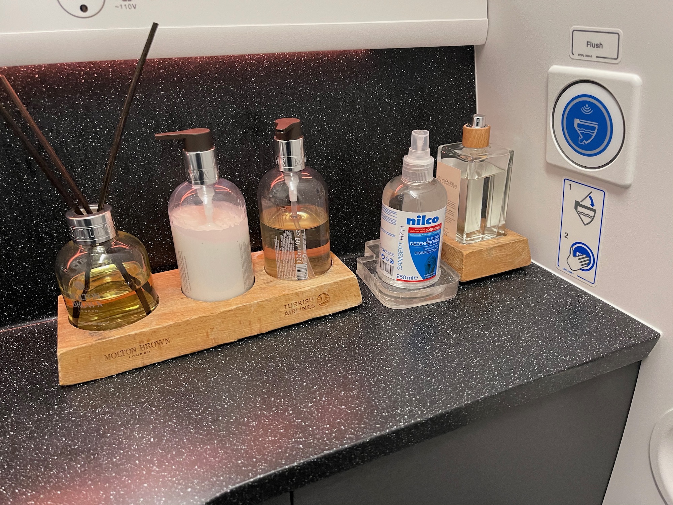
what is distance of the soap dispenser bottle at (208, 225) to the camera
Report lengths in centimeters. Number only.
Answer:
62.1
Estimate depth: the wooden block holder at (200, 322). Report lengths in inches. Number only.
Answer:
24.9
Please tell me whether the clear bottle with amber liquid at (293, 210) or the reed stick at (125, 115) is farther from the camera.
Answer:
clear bottle with amber liquid
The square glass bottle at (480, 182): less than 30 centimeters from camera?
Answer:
no
